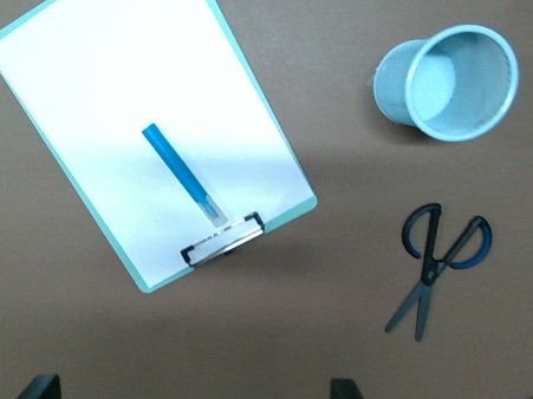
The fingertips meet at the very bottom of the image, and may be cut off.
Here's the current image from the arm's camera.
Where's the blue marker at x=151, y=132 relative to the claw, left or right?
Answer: left
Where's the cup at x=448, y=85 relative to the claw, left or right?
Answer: right
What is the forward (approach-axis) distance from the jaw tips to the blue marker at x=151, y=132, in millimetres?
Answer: 315
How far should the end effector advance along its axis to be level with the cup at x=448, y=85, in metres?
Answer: 0.303
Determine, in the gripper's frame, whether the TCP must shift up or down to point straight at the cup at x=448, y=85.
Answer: up
